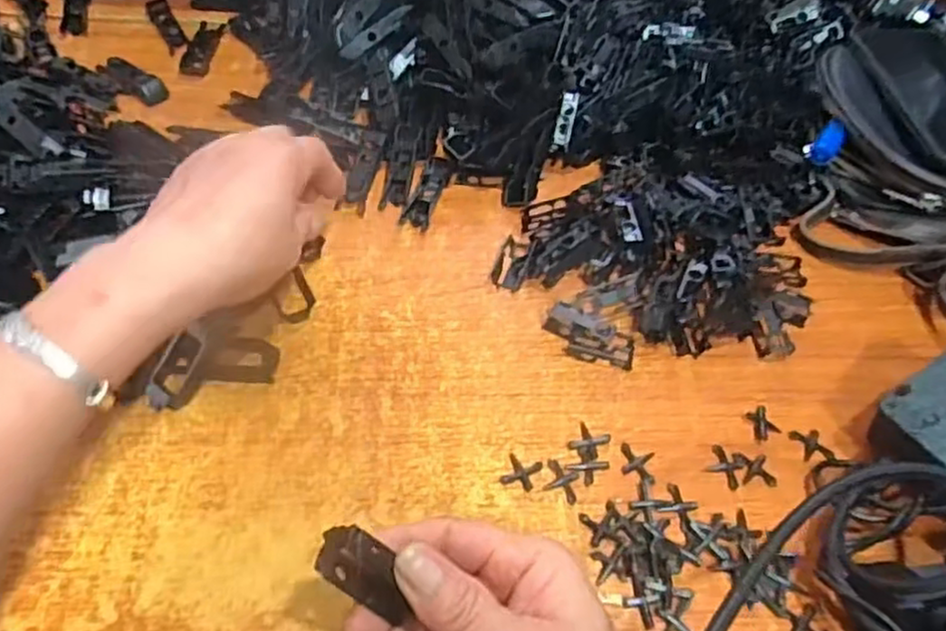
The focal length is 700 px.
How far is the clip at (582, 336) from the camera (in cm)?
41.4
